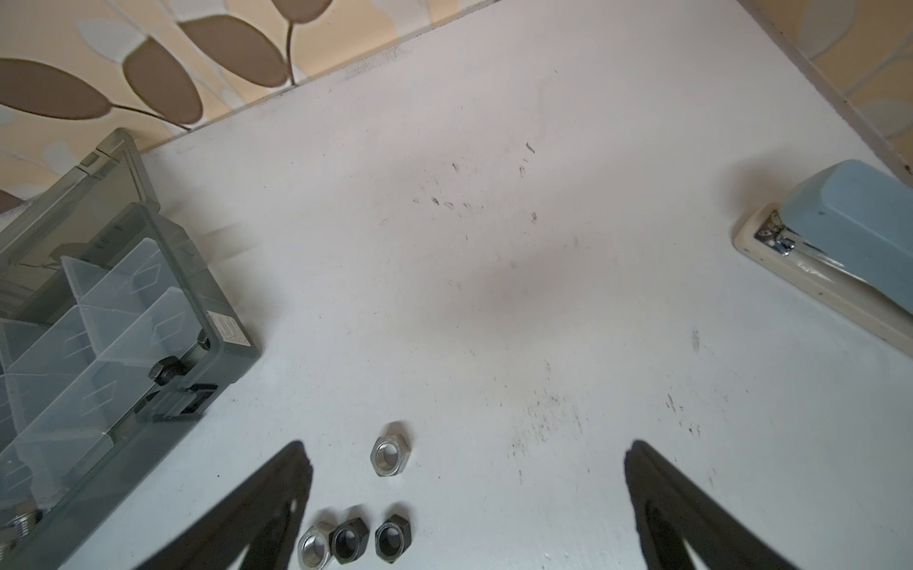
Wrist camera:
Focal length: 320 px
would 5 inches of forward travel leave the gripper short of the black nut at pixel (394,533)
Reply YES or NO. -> NO
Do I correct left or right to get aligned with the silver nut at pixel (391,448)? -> left
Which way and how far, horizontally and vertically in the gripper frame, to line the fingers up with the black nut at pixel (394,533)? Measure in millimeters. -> 49 millimeters left, 153 millimeters down
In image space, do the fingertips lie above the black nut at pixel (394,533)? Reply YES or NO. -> YES
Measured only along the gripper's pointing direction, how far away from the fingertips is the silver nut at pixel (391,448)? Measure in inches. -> about 3.8 inches
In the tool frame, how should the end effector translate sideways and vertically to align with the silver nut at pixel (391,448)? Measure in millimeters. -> 55 millimeters left, 122 millimeters down
